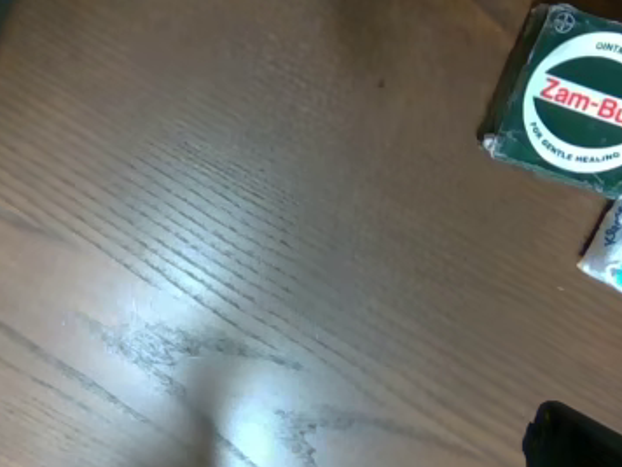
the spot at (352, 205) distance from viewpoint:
281mm.
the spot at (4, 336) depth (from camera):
305mm.
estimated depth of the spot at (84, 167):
279mm.
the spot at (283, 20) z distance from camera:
260mm.
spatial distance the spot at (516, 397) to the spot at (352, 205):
132mm.
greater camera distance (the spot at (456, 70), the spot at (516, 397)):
The spot at (516, 397).
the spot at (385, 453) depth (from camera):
315mm.
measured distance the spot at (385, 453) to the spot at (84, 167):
222mm.
